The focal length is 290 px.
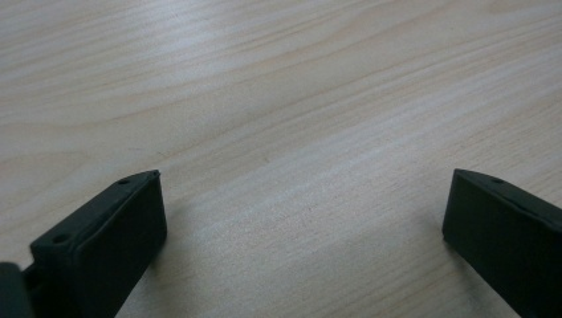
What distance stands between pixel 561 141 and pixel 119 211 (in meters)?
0.161

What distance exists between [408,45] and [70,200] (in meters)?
0.163

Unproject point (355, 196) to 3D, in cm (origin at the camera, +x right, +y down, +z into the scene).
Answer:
(2.8, 1.4, 10.9)

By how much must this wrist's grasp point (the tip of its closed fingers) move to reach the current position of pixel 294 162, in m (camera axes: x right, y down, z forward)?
(-0.004, -0.006, 0.001)

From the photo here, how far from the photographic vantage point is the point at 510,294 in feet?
0.217

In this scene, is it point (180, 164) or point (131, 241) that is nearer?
point (131, 241)

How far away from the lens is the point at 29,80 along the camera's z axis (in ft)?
0.423

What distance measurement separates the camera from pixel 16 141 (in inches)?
4.53

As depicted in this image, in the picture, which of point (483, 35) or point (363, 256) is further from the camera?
point (483, 35)

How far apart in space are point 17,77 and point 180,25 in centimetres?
7.7

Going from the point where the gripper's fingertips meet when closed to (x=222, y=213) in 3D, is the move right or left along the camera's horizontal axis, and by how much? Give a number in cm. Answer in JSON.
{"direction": "left", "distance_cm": 3.1}

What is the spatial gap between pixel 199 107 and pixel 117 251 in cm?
7.3

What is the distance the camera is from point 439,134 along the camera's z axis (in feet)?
0.388

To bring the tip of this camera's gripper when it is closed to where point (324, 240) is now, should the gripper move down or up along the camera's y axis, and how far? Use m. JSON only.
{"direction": "down", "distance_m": 0.021}

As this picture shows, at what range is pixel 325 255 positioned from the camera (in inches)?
3.91

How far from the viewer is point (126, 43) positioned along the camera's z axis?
0.142 m

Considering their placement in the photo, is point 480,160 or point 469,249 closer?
point 469,249

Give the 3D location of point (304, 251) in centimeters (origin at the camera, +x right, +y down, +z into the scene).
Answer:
(0.8, 3.2, 10.0)

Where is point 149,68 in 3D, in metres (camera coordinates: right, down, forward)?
(-0.062, -0.043, 0.134)

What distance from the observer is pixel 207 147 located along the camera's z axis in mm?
116

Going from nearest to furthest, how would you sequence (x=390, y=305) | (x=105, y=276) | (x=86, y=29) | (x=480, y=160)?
(x=105, y=276), (x=390, y=305), (x=480, y=160), (x=86, y=29)

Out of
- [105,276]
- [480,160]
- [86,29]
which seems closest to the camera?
[105,276]

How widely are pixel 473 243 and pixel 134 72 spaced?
14.6 centimetres

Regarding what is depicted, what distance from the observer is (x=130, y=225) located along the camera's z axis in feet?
0.227

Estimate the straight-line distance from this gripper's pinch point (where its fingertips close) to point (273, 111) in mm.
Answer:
32

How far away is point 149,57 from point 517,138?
0.547 ft

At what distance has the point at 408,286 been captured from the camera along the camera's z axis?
0.310ft
